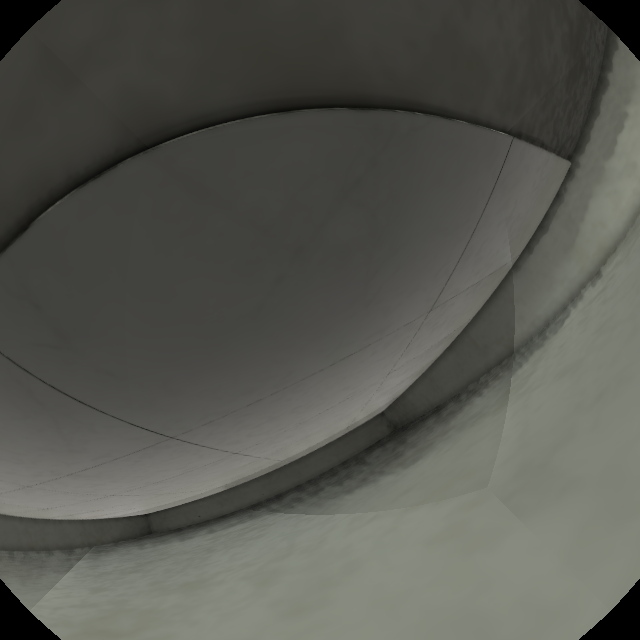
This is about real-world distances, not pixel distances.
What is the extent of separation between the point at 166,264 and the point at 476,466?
271 millimetres

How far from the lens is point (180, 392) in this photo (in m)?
0.201

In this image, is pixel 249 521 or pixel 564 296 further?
pixel 249 521

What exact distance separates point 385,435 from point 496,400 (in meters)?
1.729

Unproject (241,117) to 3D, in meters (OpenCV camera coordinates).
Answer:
(-0.033, -0.085, 0.076)

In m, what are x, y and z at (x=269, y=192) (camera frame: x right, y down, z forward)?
(-0.025, -0.062, 0.108)

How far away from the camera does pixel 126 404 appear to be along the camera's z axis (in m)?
0.169

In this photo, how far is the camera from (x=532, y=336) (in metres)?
0.551

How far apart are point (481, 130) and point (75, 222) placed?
264mm

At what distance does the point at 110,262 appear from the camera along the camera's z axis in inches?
3.38

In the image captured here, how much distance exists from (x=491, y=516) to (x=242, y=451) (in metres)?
0.585

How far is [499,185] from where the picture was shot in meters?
0.199

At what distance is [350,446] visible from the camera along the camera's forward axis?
1.783m

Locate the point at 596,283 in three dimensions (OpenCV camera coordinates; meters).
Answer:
(0.540, -0.071, 0.260)

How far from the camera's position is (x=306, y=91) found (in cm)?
7.7

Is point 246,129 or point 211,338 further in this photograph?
point 211,338

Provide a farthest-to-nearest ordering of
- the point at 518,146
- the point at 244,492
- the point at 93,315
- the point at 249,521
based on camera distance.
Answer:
the point at 244,492 → the point at 249,521 → the point at 518,146 → the point at 93,315

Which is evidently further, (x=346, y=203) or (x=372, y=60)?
(x=346, y=203)

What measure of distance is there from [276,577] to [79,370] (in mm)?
229

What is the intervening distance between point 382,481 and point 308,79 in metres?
0.475

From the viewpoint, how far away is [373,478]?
41.2 centimetres

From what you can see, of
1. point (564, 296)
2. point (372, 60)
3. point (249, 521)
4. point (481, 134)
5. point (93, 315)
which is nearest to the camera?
point (372, 60)

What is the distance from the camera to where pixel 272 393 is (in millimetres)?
315
